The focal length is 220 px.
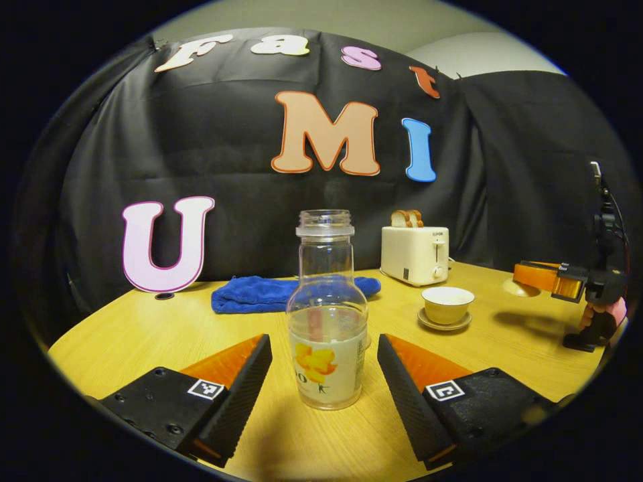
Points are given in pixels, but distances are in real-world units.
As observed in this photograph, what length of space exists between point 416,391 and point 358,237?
65.8 centimetres

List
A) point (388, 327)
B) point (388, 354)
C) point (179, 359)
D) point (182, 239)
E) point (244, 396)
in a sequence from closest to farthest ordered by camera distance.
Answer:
point (244, 396), point (388, 354), point (179, 359), point (388, 327), point (182, 239)

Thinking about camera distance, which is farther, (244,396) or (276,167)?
(276,167)

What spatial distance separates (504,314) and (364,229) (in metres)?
0.525

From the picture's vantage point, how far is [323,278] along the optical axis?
13.9 centimetres

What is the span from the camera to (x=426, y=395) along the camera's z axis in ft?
0.191

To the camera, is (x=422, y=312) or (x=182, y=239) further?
(x=182, y=239)

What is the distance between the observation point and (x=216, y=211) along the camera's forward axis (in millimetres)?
586

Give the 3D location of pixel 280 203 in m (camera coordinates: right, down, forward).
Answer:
(-0.126, -0.131, 0.638)

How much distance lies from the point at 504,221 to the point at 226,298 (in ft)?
3.526

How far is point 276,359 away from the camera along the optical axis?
0.775 ft

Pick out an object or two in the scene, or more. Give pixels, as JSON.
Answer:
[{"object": "bench", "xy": [134, 335]}, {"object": "water bottle", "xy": [327, 314]}]

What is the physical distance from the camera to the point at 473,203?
738 millimetres

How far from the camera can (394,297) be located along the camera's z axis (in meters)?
0.445

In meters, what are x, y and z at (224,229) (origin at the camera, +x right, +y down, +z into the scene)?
(-0.293, -0.041, 0.598)

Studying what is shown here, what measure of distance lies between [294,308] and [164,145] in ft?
2.463

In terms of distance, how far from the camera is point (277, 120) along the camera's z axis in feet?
1.959

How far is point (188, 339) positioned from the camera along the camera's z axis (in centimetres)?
26.5
